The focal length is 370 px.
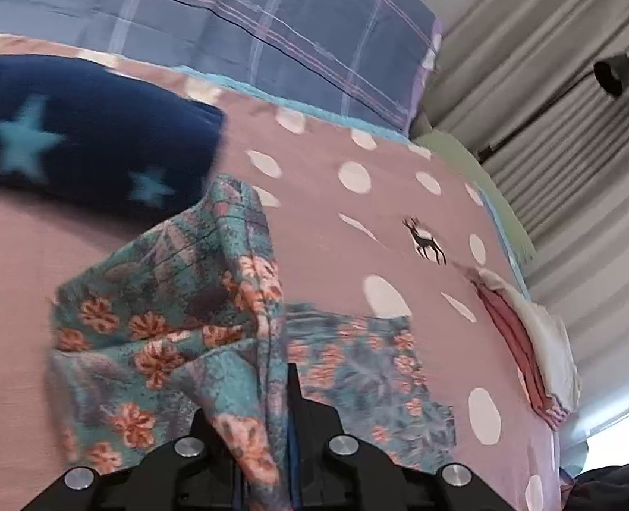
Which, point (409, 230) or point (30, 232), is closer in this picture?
point (30, 232)

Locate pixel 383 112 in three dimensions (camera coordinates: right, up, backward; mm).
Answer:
(228, 455, -1094)

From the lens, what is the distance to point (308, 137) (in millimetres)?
727

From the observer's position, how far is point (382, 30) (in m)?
0.96

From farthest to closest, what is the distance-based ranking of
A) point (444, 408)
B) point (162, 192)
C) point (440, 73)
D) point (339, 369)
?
1. point (440, 73)
2. point (444, 408)
3. point (339, 369)
4. point (162, 192)

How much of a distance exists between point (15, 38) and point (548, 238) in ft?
4.85

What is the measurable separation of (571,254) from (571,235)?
0.07 meters

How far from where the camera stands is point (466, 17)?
4.128 feet

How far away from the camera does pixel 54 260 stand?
0.18 metres

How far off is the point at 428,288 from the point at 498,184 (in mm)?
921

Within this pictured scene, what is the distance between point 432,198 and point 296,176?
0.35 meters

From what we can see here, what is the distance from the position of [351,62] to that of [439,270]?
66.3 cm

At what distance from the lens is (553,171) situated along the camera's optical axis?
3.478 ft

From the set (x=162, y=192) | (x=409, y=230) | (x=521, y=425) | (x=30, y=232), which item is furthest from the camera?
(x=409, y=230)

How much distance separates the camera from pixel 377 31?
3.123 ft

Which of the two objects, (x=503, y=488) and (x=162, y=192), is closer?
(x=162, y=192)

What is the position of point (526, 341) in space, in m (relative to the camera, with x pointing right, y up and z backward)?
(0.367, -0.137, -0.539)

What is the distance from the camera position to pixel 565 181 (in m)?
1.03

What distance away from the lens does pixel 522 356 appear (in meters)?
0.53

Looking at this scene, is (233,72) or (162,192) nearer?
(162,192)

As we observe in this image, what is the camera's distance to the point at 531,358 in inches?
20.52

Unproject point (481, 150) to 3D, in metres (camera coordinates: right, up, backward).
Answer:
(0.650, 0.408, -1.277)

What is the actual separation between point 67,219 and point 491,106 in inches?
57.26
